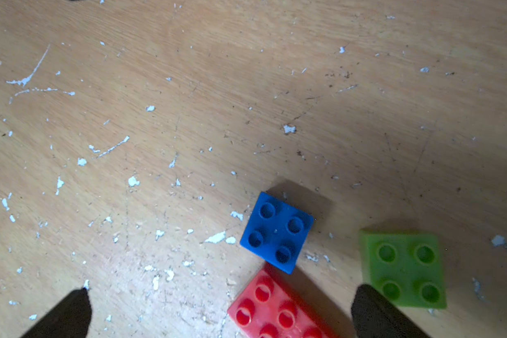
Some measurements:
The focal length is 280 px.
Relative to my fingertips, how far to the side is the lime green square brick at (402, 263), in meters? right by 0.091 m
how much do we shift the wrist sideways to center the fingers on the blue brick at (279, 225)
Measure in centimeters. right by 3.6 cm
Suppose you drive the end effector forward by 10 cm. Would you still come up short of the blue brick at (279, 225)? nope
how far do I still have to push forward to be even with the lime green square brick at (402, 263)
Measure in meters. around 0.034 m
